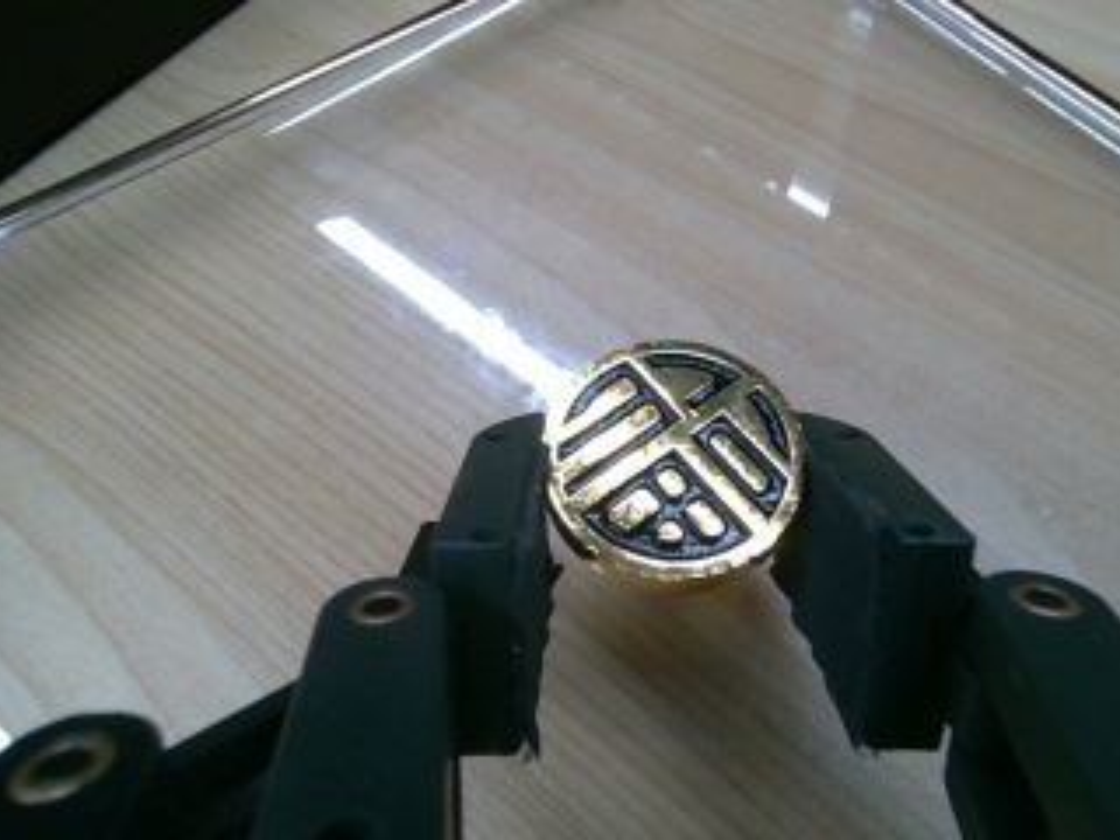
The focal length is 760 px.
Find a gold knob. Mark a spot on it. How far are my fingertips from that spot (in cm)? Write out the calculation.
Where the fingertips would meet: at (661, 464), depth ~ 11.2 cm
Gold knob: at (670, 428), depth ~ 8.6 cm
Forward = object depth - fingertip depth = 8.6 - 11.2 = -2.6 cm
Right of the fingertips ~ -0.1 cm
Down from the fingertips ~ -0.6 cm
Straight-line distance = sqrt(forward**2 + right**2 + down**2) = sqrt((-2.6)**2 + (-0.1)**2 + (-0.6)**2) = 2.7 cm
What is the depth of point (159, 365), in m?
0.15
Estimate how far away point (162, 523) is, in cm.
13.2
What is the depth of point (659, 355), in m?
0.09
